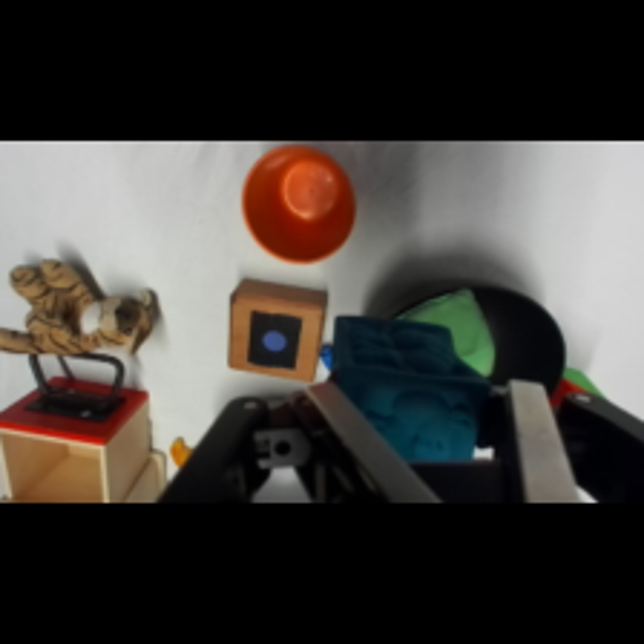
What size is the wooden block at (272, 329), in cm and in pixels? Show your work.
Actual size ~ 8.8 cm
Endpoints: (231, 322), (321, 338)
Apparent size = sqrt((321 - 231)**2 + (338 - 322)**2) = 91 px
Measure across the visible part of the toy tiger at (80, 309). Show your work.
Actual size ~ 13.0 cm
Endpoints: (31, 307), (152, 314)
Apparent size = sqrt((152 - 31)**2 + (314 - 307)**2) = 121 px
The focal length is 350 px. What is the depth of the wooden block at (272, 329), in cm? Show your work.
Depth = focal length * actual size / apparent size = 350 * 8.8 / 91 = 33.8 cm
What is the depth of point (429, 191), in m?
0.299
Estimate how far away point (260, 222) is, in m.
0.262
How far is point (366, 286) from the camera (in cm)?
34.3
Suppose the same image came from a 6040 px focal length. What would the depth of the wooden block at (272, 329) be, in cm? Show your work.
Depth = focal length * actual size / apparent size = 6040 * 8.8 / 91 = 584.1 cm
